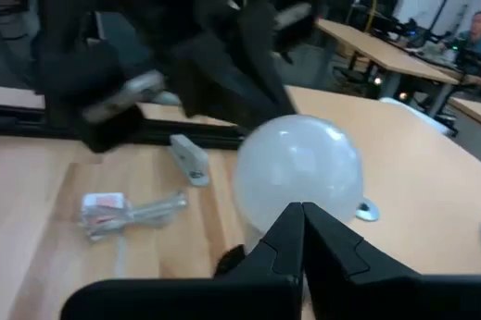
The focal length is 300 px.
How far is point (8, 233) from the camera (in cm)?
36.3
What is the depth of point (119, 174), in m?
0.50
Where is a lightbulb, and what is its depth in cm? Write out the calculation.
Position in the image: (298, 162)
Edge pixels: (235, 192), (359, 156)
Apparent span = √((359 − 235)² + (192 − 156)²) = 129 px
Real span ≈ 5.8 cm
Distance = focal length × real span ÷ apparent span = 300 × 5.8 ÷ 129 = 13.5 cm
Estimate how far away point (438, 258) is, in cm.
53.2
